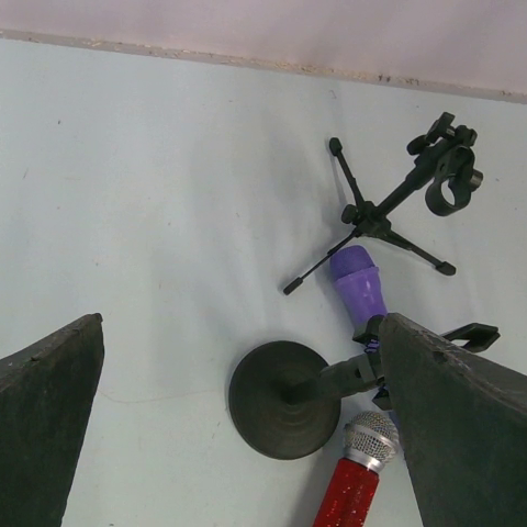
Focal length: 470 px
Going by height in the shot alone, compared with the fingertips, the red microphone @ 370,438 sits lower.
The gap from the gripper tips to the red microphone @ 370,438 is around 321 millimetres.
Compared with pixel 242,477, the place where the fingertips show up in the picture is higher.
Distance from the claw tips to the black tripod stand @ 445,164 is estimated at 290 millimetres.
